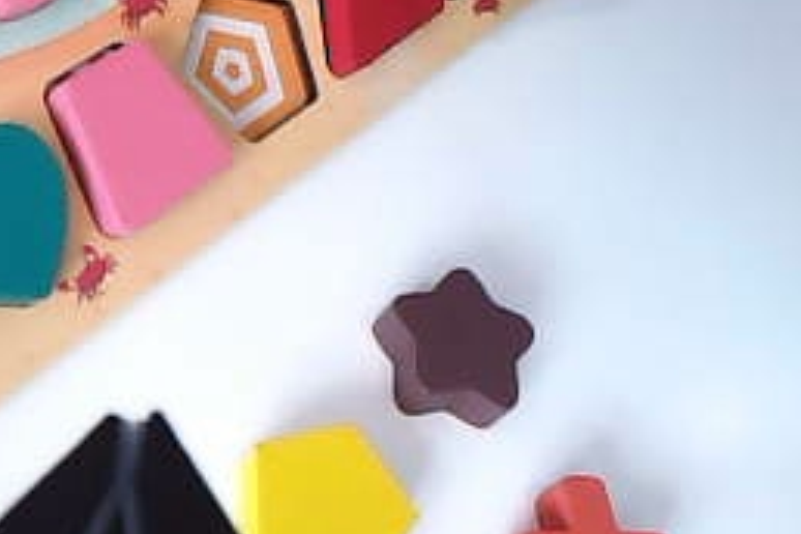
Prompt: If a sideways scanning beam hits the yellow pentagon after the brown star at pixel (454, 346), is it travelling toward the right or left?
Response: Left.

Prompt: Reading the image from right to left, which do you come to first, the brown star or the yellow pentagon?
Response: The brown star.

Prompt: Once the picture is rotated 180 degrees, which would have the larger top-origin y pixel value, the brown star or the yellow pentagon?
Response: The brown star.

